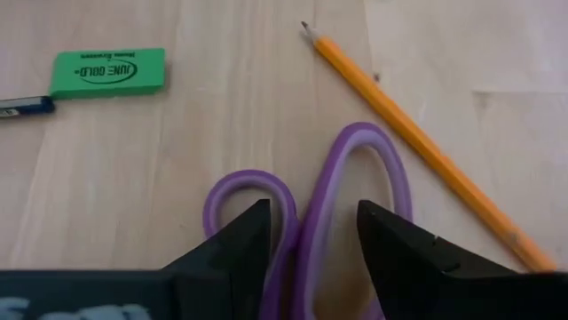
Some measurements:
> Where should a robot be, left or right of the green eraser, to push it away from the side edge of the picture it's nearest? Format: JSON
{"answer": "left"}
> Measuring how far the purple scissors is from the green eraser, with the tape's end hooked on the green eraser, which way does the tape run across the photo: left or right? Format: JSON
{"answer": "right"}
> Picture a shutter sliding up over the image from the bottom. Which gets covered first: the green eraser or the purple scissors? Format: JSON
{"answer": "the purple scissors"}
